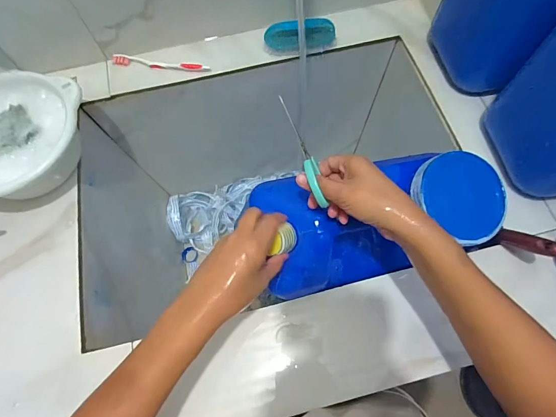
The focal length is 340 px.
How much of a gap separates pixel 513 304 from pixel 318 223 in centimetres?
19.8

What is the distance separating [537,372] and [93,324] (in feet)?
1.649

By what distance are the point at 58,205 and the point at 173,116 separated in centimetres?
29.3

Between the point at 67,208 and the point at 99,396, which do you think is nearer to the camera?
the point at 99,396

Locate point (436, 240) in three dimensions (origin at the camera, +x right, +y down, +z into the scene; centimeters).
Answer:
(14.1, 2.8, 30.2)

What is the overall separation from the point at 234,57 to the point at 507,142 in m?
0.463

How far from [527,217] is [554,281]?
0.105 meters

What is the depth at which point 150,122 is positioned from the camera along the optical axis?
27.15 inches

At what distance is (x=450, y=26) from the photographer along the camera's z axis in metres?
0.516

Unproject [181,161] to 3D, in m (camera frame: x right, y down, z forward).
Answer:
(-0.239, -0.115, 0.832)

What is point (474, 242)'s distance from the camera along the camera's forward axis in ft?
1.369

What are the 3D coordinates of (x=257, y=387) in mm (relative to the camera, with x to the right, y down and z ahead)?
(-25, 220, 414)

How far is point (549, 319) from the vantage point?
17.26 inches

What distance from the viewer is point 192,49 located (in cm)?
62.5

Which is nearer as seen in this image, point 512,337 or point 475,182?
point 512,337

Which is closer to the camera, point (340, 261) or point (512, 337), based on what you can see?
point (512, 337)

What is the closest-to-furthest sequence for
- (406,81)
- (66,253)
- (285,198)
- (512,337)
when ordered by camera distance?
(512,337) → (285,198) → (66,253) → (406,81)

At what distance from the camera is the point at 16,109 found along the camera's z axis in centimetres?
51.0

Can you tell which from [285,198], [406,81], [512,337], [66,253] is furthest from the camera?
[406,81]

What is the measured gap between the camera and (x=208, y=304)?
0.313 metres

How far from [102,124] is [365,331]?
1.912 feet

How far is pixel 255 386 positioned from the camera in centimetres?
41.5

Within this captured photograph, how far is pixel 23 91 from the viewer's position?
0.518 metres
